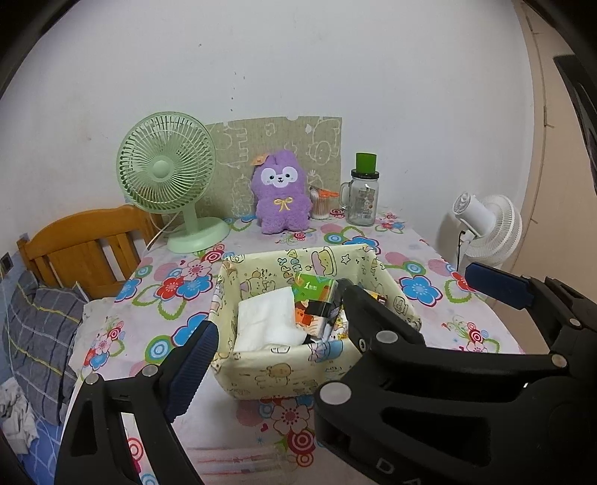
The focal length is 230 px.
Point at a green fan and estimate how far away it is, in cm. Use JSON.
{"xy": [166, 157], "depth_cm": 34.0}
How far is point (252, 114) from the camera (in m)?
0.513
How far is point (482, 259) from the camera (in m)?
0.607
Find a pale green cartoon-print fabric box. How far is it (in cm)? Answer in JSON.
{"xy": [280, 371], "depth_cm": 17.5}
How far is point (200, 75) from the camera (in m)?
0.418
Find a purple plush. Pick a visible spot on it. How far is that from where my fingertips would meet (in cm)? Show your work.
Where the fingertips would meet: pixel (300, 320), depth ≈ 13.1 cm
Purple plush: pixel (278, 181), depth ≈ 53.2 cm
Forward = object depth - fingertip depth = 53.2 - 13.1 = 40.1 cm
Right of the fingertips ≈ -5.3 cm
Down from the fingertips ≈ -22.8 cm
Total distance = √(forward² + right² + down²) = √(40.1² + (-5.3)² + (-22.8)²) = 46.4 cm
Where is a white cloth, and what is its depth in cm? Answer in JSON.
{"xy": [266, 317], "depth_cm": 23.1}
